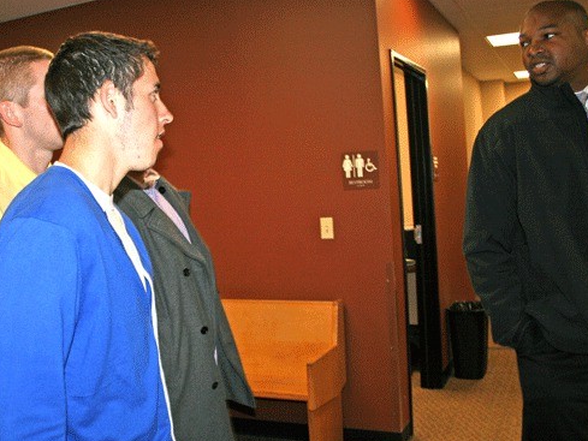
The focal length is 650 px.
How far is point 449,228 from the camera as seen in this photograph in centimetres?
539

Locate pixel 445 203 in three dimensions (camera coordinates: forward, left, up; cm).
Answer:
(535, -124, 14)

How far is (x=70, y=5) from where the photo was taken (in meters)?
4.47

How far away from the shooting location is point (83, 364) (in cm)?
113

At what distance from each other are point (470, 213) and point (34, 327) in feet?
4.88

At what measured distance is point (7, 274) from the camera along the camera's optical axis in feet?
3.46

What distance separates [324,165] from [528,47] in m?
1.78

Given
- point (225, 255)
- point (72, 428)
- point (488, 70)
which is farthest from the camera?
point (488, 70)

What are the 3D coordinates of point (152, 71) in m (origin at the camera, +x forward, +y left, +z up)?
(1.36, 0.29, 0.31)

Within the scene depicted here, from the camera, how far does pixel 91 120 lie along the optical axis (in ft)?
4.13

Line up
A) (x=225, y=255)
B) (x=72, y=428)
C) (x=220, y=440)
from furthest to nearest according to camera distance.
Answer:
(x=225, y=255) → (x=220, y=440) → (x=72, y=428)

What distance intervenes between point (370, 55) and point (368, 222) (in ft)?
3.09

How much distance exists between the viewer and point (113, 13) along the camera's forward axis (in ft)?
14.3

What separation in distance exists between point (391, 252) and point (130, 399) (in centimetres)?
265

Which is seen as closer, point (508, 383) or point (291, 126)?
point (291, 126)

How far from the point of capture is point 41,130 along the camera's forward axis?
1.87m

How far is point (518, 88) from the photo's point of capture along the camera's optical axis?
10.7 m

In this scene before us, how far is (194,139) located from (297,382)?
169cm

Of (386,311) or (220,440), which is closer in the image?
(220,440)

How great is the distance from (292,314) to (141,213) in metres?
2.23

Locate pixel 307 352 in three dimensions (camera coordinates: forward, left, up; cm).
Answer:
(374, -8, -76)

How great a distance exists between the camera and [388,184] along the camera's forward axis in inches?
146

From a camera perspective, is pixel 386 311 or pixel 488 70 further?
pixel 488 70
